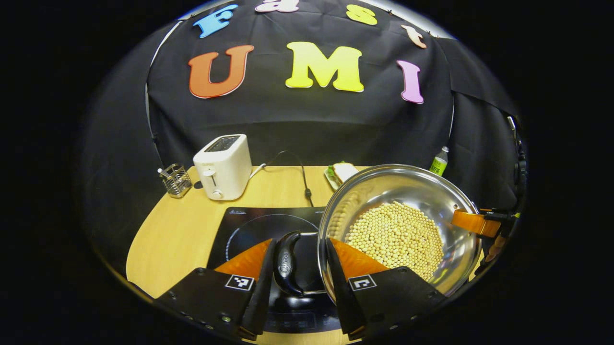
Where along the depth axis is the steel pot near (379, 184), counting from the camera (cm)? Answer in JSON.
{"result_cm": 23}
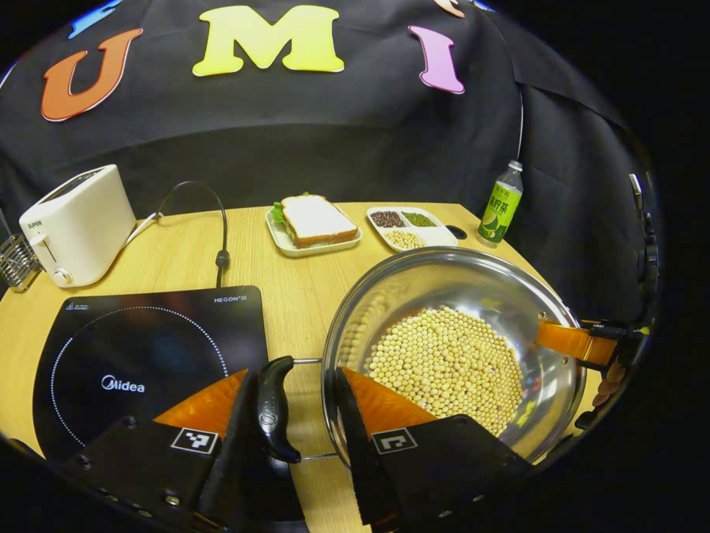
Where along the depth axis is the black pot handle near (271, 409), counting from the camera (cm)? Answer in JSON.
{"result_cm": 10}
